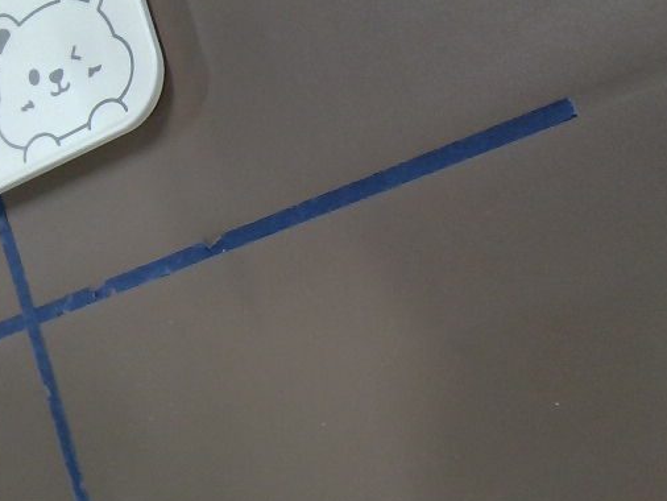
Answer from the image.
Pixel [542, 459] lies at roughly 27.5cm from the camera.
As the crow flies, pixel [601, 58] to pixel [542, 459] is 18.2cm.
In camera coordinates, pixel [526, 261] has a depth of 27.6cm.
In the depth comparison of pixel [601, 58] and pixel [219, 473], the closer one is pixel [601, 58].
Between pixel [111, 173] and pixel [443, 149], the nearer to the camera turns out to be pixel [443, 149].
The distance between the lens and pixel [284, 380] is 31.9cm.
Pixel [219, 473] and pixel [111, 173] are 17.9cm apart.
